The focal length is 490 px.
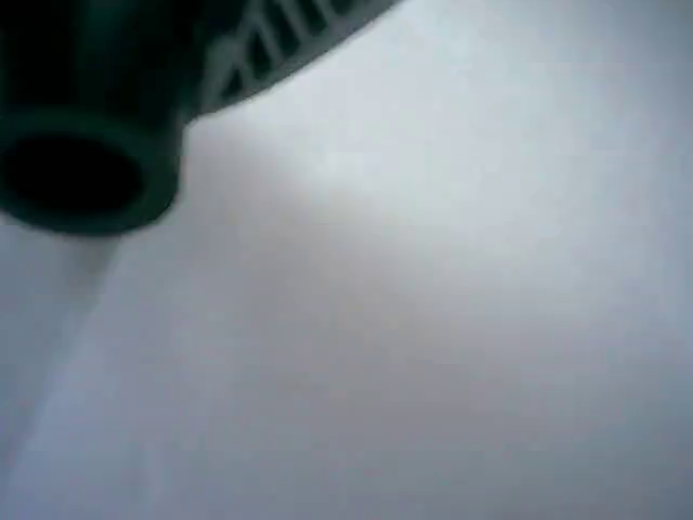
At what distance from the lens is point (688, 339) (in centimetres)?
15.8

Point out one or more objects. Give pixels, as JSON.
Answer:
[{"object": "dark sleeve", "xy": [81, 174]}]

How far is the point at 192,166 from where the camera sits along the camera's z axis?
13.8 centimetres

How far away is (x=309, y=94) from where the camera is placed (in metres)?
0.13

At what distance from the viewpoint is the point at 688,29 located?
11.7cm
